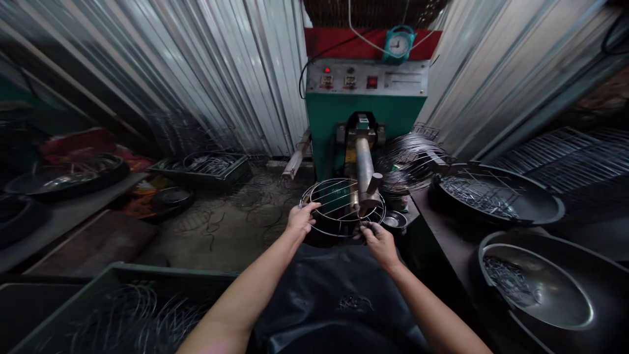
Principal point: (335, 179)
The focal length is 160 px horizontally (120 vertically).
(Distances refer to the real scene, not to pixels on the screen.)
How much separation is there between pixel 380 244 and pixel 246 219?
118.7cm

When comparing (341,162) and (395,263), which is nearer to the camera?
(395,263)

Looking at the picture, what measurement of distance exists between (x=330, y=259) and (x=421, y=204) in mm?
491

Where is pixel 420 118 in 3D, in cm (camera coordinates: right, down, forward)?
(62.1, -59.7, 114.3)

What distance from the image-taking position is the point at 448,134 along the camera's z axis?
126.8cm

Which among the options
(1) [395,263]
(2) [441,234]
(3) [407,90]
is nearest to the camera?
(1) [395,263]

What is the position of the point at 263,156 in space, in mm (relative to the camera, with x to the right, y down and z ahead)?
(-705, -304, 1499)

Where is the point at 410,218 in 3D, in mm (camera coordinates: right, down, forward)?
(587, 400, 1235)

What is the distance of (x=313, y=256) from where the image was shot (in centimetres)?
50.4

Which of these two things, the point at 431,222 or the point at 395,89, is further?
the point at 431,222

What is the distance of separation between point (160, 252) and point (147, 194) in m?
0.611

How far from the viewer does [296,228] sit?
0.350m

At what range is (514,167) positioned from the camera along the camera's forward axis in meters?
1.112

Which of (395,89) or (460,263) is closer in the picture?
(395,89)

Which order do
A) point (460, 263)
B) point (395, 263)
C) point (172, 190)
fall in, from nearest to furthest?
point (395, 263) → point (460, 263) → point (172, 190)

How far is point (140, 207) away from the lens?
1166mm

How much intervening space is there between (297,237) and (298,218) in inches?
2.04

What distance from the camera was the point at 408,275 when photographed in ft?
0.973

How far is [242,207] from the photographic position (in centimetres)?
126.0

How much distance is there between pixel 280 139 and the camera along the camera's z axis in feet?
4.302

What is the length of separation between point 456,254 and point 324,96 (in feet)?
2.623

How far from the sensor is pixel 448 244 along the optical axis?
55.8cm

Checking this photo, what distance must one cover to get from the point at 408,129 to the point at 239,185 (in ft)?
4.511
